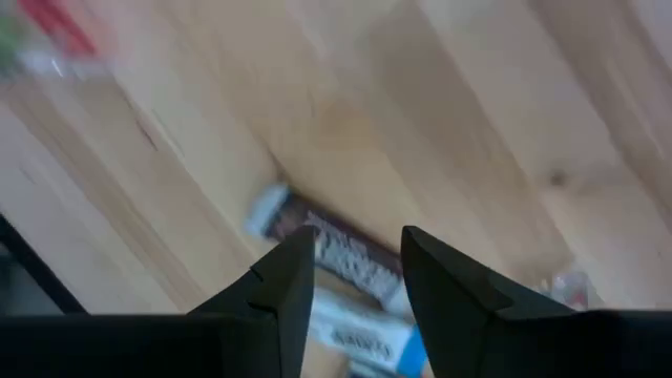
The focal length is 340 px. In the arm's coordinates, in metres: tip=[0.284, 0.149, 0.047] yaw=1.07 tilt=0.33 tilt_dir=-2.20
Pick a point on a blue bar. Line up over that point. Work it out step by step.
Blue bar: at (370, 338)
Spot straight below the gripper: (392, 195)
Gap right in the image ≈ -0.005 m
Gap up in the image ≈ -0.071 m
Image right, in the arm's axes = (cos(yaw), sin(yaw)) = (cos(1.07), sin(1.07)) = (0.480, 0.877)
Image up, in the arm's axes = (-sin(yaw), cos(yaw)) = (-0.877, 0.480)
Move = gap right · image right + gap up · image up = -0.005 · (0.480, 0.877) + (-0.071) · (-0.877, 0.480) = (0.060, -0.038) m
Target = tip + move = (0.284, 0.149) + (0.060, -0.038) = (0.344, 0.111) m
Length of the move = √(0.060² + (-0.038)²) = 0.071 m
Lined up before the move (within 0.02 m)? 0.071 ≥ 0.02, so no
